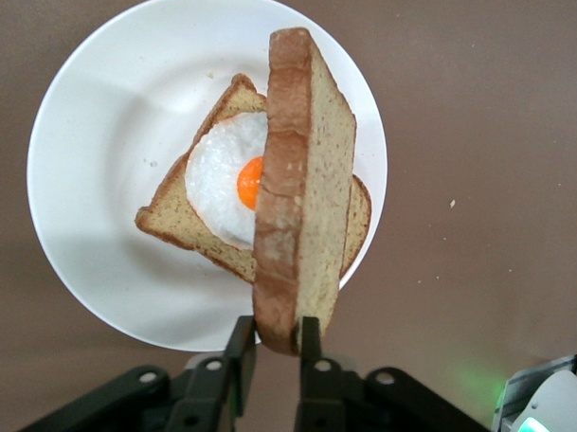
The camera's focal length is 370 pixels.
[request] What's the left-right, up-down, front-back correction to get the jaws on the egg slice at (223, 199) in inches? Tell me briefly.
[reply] 1.6 in left, 2.2 in up and 2.8 in forward to reach the egg slice at (223, 199).
